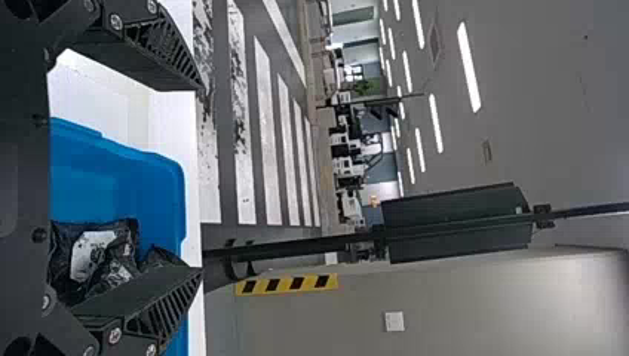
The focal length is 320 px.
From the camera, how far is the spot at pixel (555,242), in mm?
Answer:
approximately 2878 mm
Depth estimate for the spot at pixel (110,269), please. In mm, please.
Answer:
approximately 366 mm
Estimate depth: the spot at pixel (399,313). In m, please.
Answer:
approximately 2.237 m
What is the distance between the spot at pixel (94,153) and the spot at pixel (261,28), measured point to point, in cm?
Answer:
approximately 422.6 cm
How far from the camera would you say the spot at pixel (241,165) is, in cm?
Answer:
approximately 291.9 cm
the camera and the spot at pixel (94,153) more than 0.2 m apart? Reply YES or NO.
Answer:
YES
